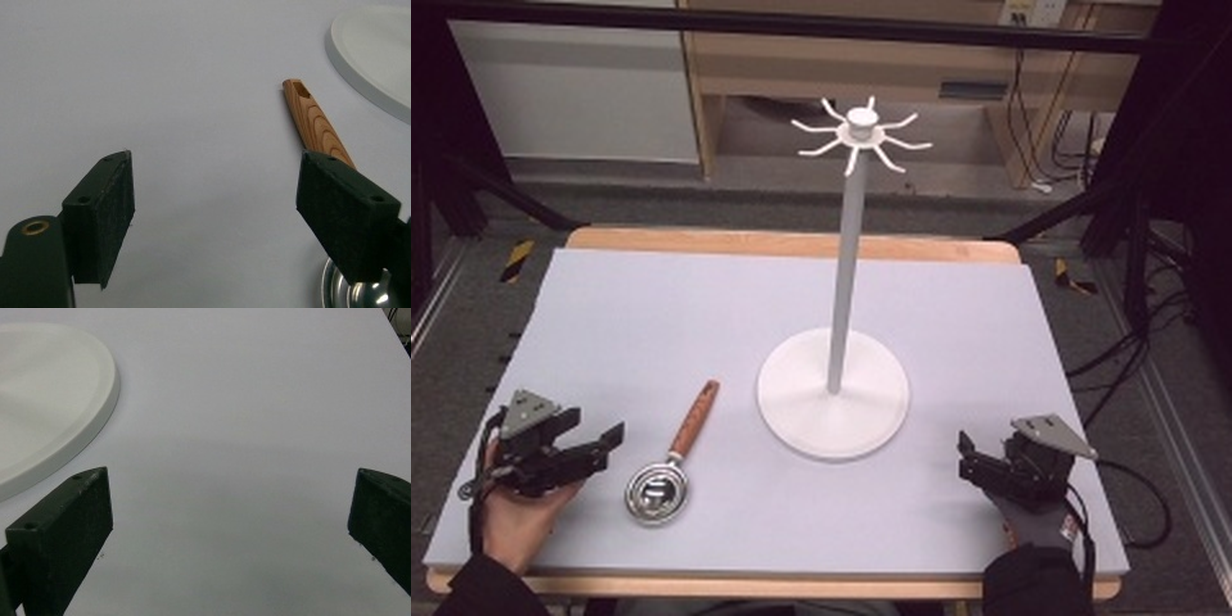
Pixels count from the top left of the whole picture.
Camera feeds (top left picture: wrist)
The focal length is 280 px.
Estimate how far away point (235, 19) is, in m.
0.298
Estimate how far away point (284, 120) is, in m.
0.210
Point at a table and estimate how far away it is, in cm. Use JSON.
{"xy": [108, 77], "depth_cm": 22.3}
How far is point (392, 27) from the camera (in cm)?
30.4
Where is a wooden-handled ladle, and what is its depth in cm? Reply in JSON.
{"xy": [317, 126], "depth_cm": 18.4}
